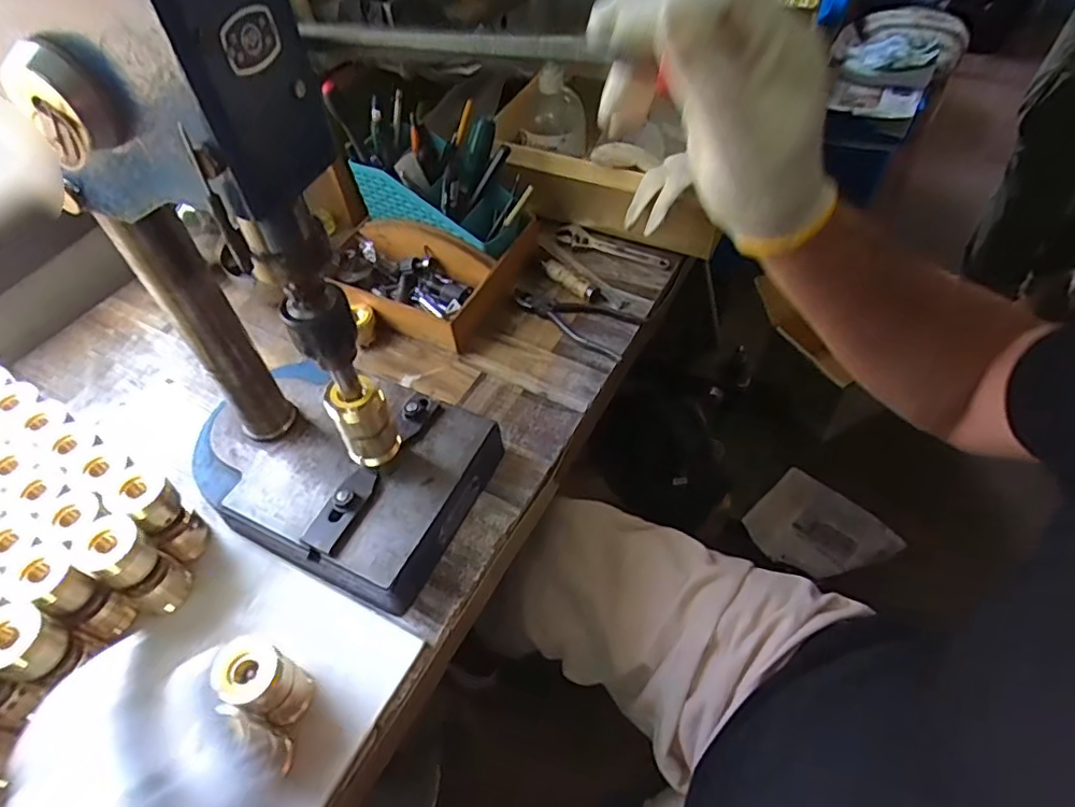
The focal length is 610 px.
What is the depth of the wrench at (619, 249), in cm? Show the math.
Opposite edges: (555, 230), (668, 271)
Real size across the view ≈ 14.5 cm
Size in pixels = √((668 − 555)² + (271 − 230)²) = 120 px
Distance from the camera = focal length × real size / size in pixels = 610 × 14.5 / 120 = 73.7 cm
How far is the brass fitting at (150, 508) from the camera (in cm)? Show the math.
Opposite edges: (116, 479), (206, 548)
Real size across the view ≈ 9.2 cm
Size in pixels = √((206 − 116)² + (548 − 479)²) = 113 px
Distance from the camera = focal length × real size / size in pixels = 610 × 9.2 / 113 = 49.7 cm
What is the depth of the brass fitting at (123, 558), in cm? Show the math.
Opposite edges: (81, 531), (187, 597)
Real size across the view ≈ 9.6 cm
Size in pixels = √((187 − 81)² + (597 − 531)²) = 125 px
Distance from the camera = focal length × real size / size in pixels = 610 × 9.6 / 125 = 46.8 cm
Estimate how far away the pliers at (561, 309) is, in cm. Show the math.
Opposite edges: (513, 295), (644, 322)
Real size across the view ≈ 14.9 cm
Size in pixels = √((644 − 513)² + (322 − 295)²) = 134 px
Distance from the camera = focal length × real size / size in pixels = 610 × 14.9 / 134 = 67.8 cm
